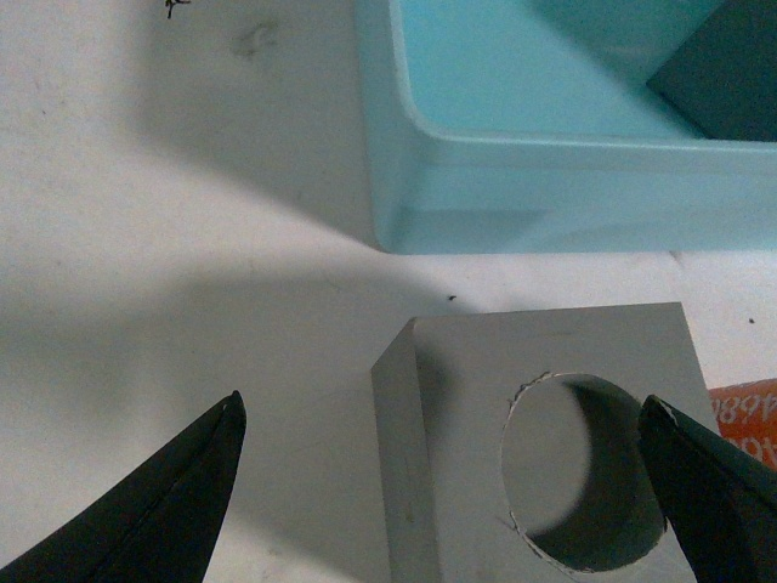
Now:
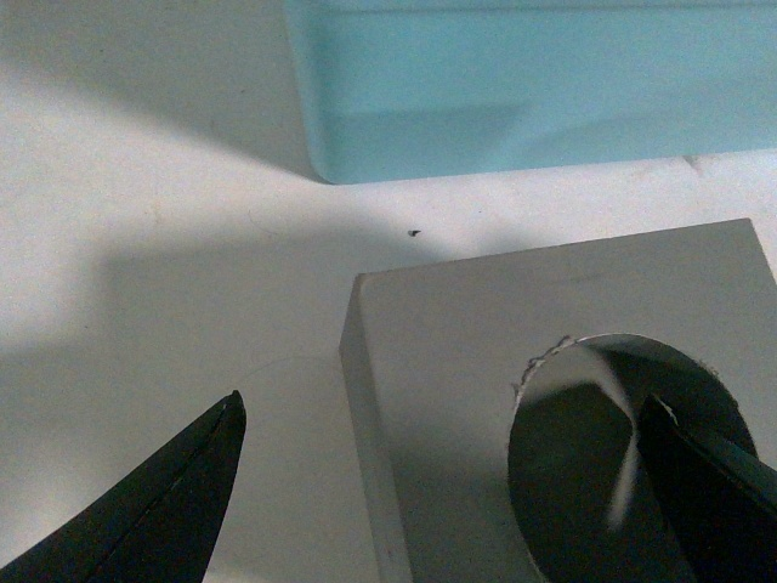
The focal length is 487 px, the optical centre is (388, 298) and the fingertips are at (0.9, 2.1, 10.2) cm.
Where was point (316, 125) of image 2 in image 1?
[391, 213]
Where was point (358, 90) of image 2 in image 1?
[432, 197]
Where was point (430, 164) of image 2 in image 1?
[470, 245]
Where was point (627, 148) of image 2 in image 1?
[624, 244]
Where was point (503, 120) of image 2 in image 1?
[531, 221]
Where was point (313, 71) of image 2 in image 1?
[401, 184]
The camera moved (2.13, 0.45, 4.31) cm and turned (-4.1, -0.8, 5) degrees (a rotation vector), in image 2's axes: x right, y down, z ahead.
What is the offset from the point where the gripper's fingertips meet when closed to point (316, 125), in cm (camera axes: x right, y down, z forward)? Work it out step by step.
In image 1: (391, 213)
Lens distortion: small
With the camera's turn undone = (391, 213) rotated by (4.1, 0.8, -5) degrees = (389, 176)
Shift in x = 389 - 316 = 73 px
Pixels from centre = 389 - 388 = 1 px
Depth = (focal length × move right - pixels from centre × move ahead) / shift = (487 × 2.13 - 1 × 4.31) / 73 = (1037.31 - 4.31) / 73 = 1033 / 73 = 14.2 cm
Right of the camera = (x - centre x) × depth / focal length = (316 - 388) × 14.2 / 487 = -2.1 cm
Down from the camera = (y - centre y) × depth / focal length = (125 - 298) × 14.2 / 487 = -5.0 cm
Offset = (right, down, depth) - fingertips = (-2.1, -5.0, 14.2) - (0.9, 2.1, 10.2) = (-3.0, -7.1, 4.0) cm
If I closed now, would that point be between the fingertips? no
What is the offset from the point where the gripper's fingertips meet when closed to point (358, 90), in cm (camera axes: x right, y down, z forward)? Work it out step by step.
In image 1: (432, 197)
Lens distortion: small
With the camera's turn undone = (432, 197) rotated by (4.1, 0.8, -5) degrees = (429, 156)
Shift in x = 429 - 358 = 71 px
Pixels from centre = 429 - 388 = 41 px
Depth = (focal length × move right - pixels from centre × move ahead) / shift = (487 × 2.13 - 41 × 4.31) / 71 = (1037.31 - 176.71) / 71 = 860.6 / 71 = 12.1 cm
Right of the camera = (x - centre x) × depth / focal length = (358 - 388) × 12.1 / 487 = -0.7 cm
Down from the camera = (y - centre y) × depth / focal length = (90 - 298) × 12.1 / 487 = -5.2 cm
Offset = (right, down, depth) - fingertips = (-0.7, -5.2, 12.1) - (0.9, 2.1, 10.2) = (-1.6, -7.3, 1.9) cm
If I closed now, would that point be between the fingertips? no
